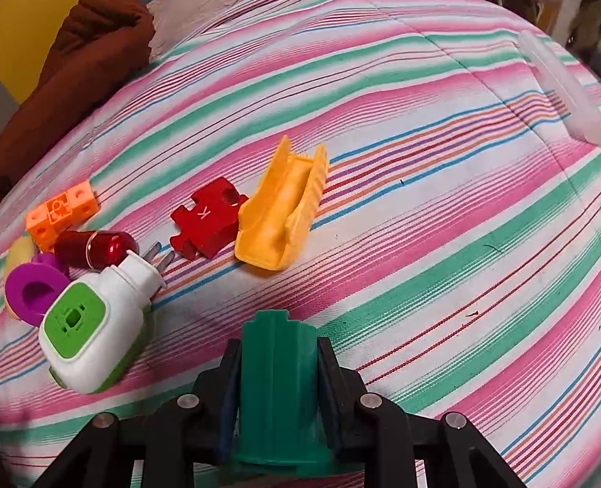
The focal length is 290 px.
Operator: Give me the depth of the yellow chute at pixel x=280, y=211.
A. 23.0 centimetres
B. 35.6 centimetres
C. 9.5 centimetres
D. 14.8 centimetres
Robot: D
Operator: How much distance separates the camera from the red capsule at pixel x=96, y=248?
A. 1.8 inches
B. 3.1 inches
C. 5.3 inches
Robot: C
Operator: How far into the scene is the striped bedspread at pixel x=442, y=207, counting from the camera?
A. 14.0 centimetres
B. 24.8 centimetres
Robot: A
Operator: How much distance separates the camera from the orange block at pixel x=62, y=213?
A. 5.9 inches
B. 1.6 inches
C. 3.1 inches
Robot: A
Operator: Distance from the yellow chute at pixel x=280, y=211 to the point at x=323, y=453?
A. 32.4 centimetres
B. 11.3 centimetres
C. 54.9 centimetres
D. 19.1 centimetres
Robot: B
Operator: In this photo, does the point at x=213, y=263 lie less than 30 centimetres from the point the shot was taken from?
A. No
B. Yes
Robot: B
